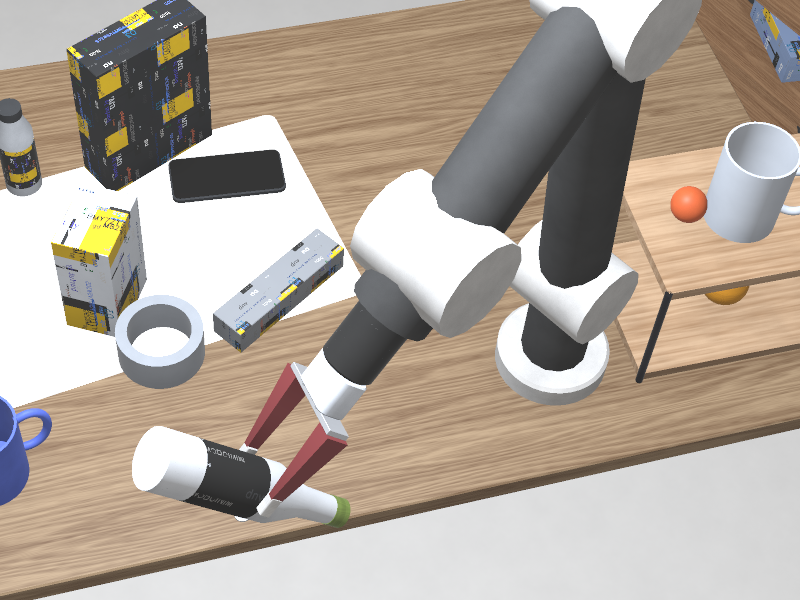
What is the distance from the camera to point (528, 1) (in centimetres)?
224.5

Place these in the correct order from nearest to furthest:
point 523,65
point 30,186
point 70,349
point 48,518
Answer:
point 523,65 → point 48,518 → point 70,349 → point 30,186

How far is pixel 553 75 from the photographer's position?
1.313 metres

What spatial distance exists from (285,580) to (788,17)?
1265 mm

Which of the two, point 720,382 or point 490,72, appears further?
point 490,72

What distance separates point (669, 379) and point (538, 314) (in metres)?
0.218

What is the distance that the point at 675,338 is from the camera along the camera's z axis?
1884 mm

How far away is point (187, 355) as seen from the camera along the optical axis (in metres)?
1.782

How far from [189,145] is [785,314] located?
80.5 centimetres

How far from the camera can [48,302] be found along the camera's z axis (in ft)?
6.143

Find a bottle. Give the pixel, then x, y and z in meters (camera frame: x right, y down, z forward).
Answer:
(18, 150), at (-0.475, -0.186, 1.899)

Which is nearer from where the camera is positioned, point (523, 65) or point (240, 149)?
point (523, 65)

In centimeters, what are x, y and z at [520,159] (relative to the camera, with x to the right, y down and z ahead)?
(10.4, -12.1, 131.6)

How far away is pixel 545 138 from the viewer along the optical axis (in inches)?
51.97

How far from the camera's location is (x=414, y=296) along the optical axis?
4.331ft

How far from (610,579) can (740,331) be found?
76.0cm

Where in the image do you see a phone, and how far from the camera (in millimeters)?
[226,176], 1999 millimeters

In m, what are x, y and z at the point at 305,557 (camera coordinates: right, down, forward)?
(-0.156, 0.424, 2.512)

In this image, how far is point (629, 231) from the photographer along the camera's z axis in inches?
78.66
